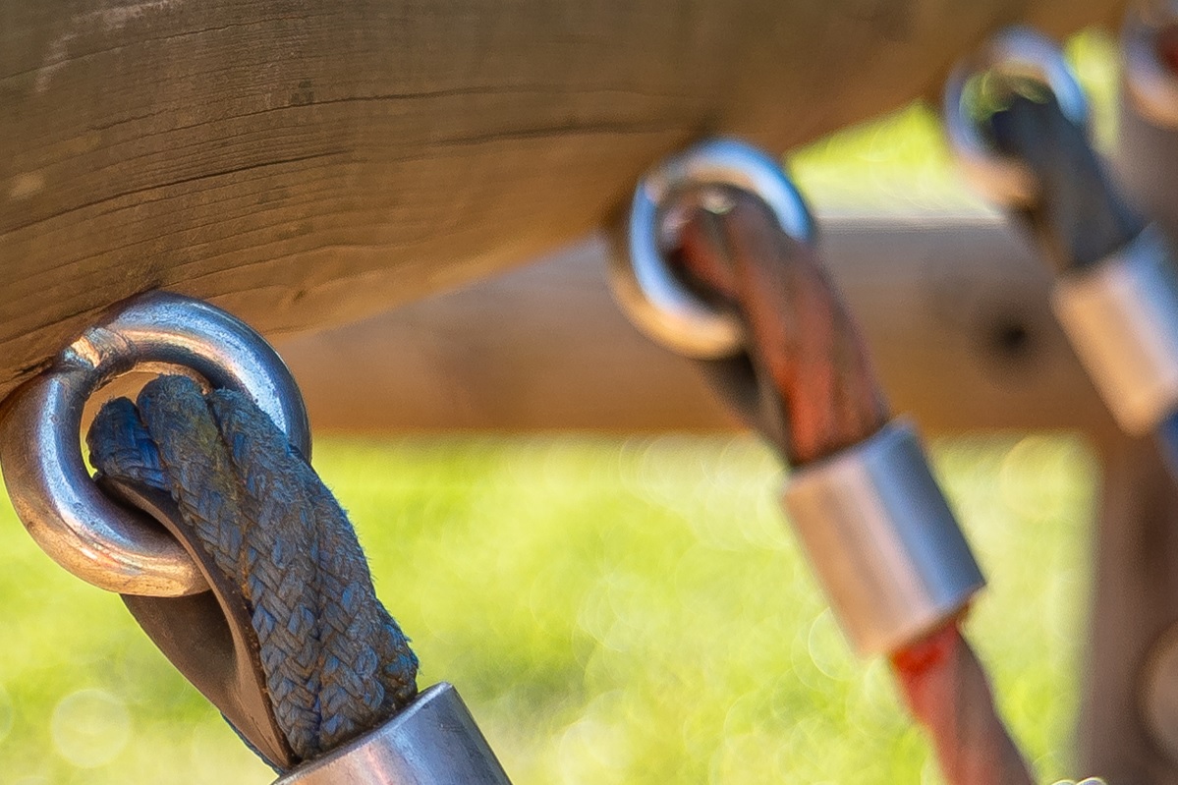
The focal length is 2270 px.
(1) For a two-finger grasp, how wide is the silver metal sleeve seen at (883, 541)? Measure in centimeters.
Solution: 4 cm.
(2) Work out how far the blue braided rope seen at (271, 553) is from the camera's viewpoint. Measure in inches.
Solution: 16 in.
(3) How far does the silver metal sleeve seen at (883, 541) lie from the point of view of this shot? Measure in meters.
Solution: 0.54 m.
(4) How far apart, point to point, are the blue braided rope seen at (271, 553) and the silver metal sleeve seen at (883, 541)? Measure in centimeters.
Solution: 18 cm.
